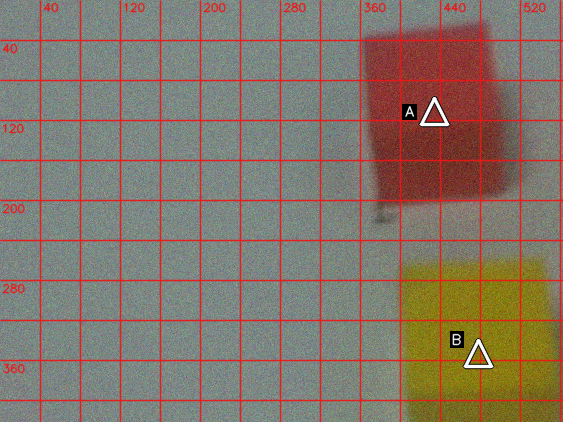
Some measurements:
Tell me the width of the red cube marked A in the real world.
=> 3.9 centimetres
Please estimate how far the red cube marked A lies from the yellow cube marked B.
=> 8.4 centimetres
